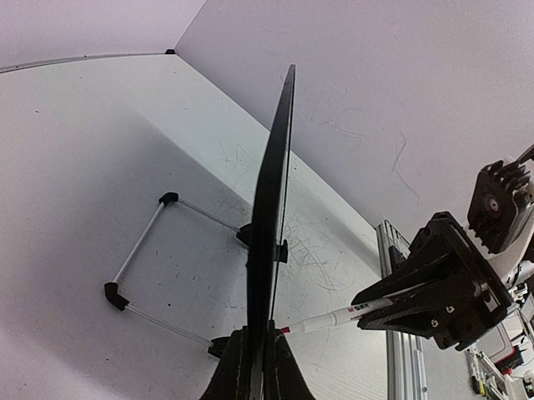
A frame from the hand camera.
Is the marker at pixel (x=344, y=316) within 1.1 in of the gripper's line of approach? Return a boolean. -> false
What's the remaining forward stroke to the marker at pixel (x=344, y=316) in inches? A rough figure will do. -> 2 in
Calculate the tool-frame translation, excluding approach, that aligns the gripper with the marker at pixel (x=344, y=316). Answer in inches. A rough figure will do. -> right by 2 in / down by 2 in
